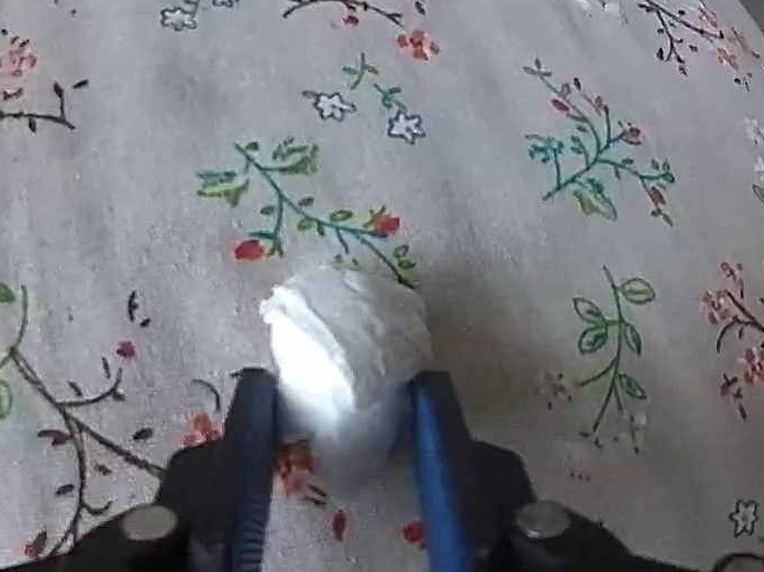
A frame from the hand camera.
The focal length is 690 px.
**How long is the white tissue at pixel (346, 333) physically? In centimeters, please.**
Around 3.9 centimeters, longest side.

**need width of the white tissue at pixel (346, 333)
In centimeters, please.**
It measures about 2.7 centimeters.

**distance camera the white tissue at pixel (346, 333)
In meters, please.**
0.117 meters, roughly.

